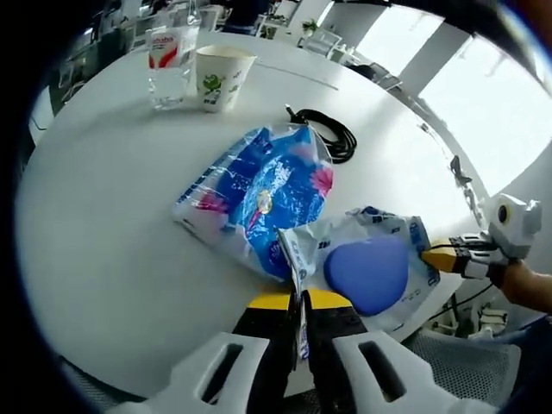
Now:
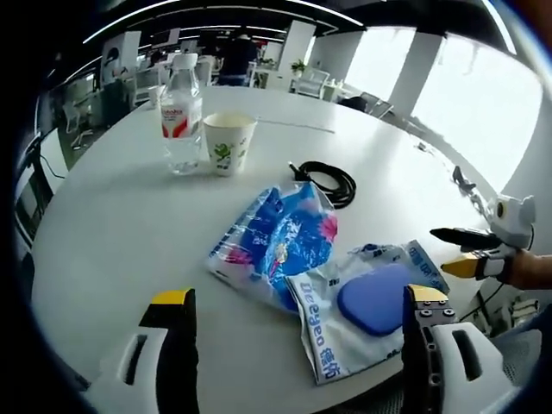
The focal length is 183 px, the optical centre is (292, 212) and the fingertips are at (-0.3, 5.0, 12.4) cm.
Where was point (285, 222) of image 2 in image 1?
[273, 164]
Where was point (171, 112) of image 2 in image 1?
[161, 40]
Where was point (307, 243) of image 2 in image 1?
[296, 194]
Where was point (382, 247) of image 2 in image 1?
[383, 214]
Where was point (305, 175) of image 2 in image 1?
[302, 120]
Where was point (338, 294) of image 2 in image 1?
[326, 260]
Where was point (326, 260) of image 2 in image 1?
[317, 218]
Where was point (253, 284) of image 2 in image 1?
[225, 237]
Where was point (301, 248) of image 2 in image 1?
[289, 199]
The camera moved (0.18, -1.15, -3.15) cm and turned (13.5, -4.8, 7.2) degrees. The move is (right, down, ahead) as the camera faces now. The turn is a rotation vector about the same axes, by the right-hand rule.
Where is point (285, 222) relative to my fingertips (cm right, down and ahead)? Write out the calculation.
Same point in image 1: (273, 164)
Lens distortion: small
Corrected for the turn = (273, 164) rotated by (-13.5, 4.8, -7.2) degrees = (286, 210)
Shift in y = 210 − 222 = -12 px
Pixels from centre = 210 − 212 = -2 px
Depth = (focal length × move down − pixels from centre × move ahead) / shift = (183 × (-1.15) − (-2) × (-3.15)) / (-12) = (-210.45 − 6.3) / (-12) = -216.75 / (-12) = 18.1 cm
Right of the camera = (x − centre x) × depth / focal length = (285 − 292) × 18.1 / 183 = -0.7 cm
Down from the camera = (y − centre y) × depth / focal length = (222 − 212) × 18.1 / 183 = 1.0 cm
Offset = (right, down, depth) − fingertips = (-0.7, 1.0, 18.1) − (-0.3, 5.0, 12.4) = (-0.4, -4.0, 5.7) cm
If I closed now, would that point be between the fingertips? no
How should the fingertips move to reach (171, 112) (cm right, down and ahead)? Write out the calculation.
Same point in image 1: (161, 40)
Lens distortion: too large to triangulate
Depth by eye ≈ 16.2 cm
Right of the camera ≈ -14.9 cm
Down from the camera ≈ -12.3 cm
Offset = (right, down, depth) − fingertips = (-14.9, -12.3, 16.2) − (-0.3, 5.0, 12.4) = (-14.6, -17.3, 3.8) cm
If I closed now, would that point be between the fingertips? no
